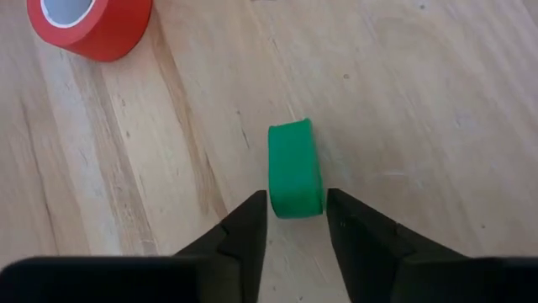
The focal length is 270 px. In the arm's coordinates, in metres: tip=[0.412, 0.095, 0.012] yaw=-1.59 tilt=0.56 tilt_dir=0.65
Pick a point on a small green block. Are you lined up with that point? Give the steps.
Small green block: at (295, 171)
Going straight down, the gripper lands at: (296, 200)
Offset right in the image ≈ 0.003 m
Offset up in the image ≈ 0.011 m
Image right, in the arm's axes = (cos(yaw), sin(yaw)) = (cos(-1.59), sin(-1.59)) = (-0.019, -1.000)
Image up, in the arm's axes = (-sin(yaw), cos(yaw)) = (1.000, -0.019)
Move = offset right * image right + offset up * image up = 0.003 * (-0.019, -1.000) + 0.011 * (1.000, -0.019) = (0.011, -0.003) m
New position = tip + move = (0.412, 0.095) + (0.011, -0.003) = (0.423, 0.092) m
Length of the move = sqrt(0.011^2 + (-0.003)^2) = 0.011 m
Lined up (within 0.02 m)? 0.011 < 0.02, so yes
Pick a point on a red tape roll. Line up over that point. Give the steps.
Red tape roll: at (88, 24)
Going straight down, the gripper lands at: (296, 200)
Offset right in the image ≈ -0.099 m
Offset up in the image ≈ 0.082 m
Image right, in the arm's axes = (cos(yaw), sin(yaw)) = (cos(-1.59), sin(-1.59)) = (-0.019, -1.000)
Image up, in the arm's axes = (-sin(yaw), cos(yaw)) = (1.000, -0.019)
Move = offset right * image right + offset up * image up = -0.099 * (-0.019, -1.000) + 0.082 * (1.000, -0.019) = (0.084, 0.097) m
New position = tip + move = (0.412, 0.095) + (0.084, 0.097) = (0.496, 0.192) m
Length of the move = sqrt(0.084^2 + 0.097^2) = 0.128 m
Lined up before moving (within 0.02 m)? 0.128 >= 0.02, so no
